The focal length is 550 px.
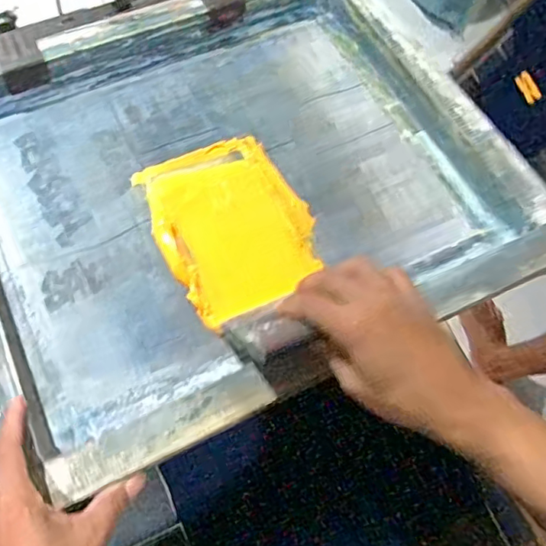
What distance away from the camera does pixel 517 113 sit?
5.413ft

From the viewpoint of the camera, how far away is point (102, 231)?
0.539 m

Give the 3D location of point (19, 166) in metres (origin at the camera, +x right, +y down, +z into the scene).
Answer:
(-0.280, -0.118, 0.555)

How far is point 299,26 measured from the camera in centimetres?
70.5

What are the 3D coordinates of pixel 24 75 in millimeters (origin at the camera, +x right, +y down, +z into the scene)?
(-282, -223, 569)

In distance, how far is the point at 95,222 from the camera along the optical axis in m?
0.541

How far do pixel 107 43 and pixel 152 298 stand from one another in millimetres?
312

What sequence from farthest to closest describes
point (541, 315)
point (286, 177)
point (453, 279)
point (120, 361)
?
1. point (541, 315)
2. point (286, 177)
3. point (453, 279)
4. point (120, 361)

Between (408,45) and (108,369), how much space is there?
497 mm

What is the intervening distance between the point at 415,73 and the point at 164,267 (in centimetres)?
36.8

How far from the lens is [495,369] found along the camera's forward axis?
1.470 m

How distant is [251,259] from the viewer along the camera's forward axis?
1.818 feet

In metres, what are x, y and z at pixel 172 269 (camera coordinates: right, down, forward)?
(-0.104, -0.005, 0.533)

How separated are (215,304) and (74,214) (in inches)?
6.94

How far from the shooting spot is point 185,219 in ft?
1.823

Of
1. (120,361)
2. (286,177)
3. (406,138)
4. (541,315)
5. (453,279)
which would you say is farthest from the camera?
(541,315)

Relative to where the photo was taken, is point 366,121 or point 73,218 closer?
point 73,218

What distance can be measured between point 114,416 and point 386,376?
23.0 cm

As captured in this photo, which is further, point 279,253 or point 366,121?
point 366,121

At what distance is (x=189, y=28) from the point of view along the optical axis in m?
0.647

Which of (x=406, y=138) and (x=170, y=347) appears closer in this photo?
(x=170, y=347)

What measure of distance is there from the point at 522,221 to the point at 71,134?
0.482 metres

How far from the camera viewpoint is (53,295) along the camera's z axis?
50.1 cm
